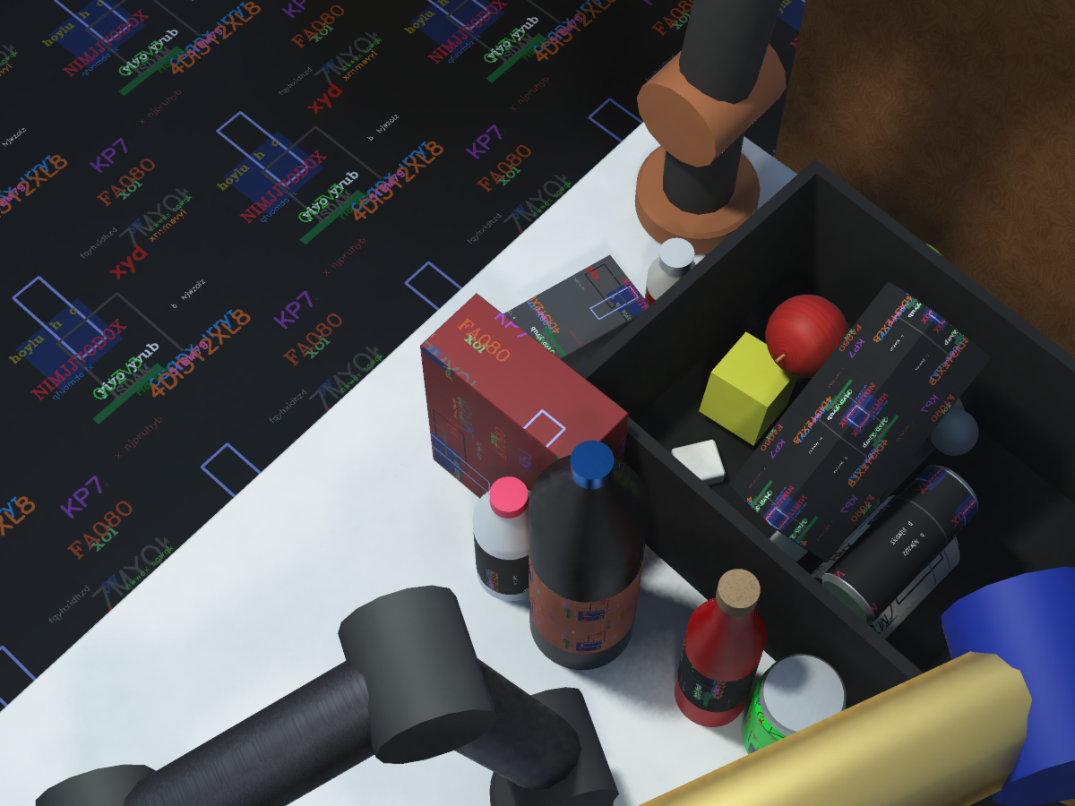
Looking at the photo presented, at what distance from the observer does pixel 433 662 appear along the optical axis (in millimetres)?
1028

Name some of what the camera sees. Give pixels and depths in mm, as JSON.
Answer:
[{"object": "ball", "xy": [955, 433], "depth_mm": 1486}, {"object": "box", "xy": [507, 401], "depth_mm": 1361}]

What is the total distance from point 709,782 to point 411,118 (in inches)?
71.28

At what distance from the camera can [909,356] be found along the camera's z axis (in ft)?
4.34

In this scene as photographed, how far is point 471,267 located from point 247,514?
946 millimetres

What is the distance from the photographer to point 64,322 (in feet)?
7.84

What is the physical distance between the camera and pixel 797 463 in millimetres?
1350

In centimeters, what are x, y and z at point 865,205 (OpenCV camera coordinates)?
(27.4, -16.5, 148.8)

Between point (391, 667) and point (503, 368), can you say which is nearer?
point (391, 667)

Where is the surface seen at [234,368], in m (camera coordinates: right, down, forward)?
(-0.401, -0.046, 2.358)

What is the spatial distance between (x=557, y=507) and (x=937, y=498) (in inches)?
12.94

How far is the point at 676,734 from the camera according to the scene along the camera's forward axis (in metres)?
1.45

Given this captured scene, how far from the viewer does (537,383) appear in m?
1.37

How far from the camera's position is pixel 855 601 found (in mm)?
1371

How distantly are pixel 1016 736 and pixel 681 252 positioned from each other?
71.7 cm

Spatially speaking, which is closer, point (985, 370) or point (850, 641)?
point (850, 641)

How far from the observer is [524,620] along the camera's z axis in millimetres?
1498

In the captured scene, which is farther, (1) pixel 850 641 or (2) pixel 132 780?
(1) pixel 850 641
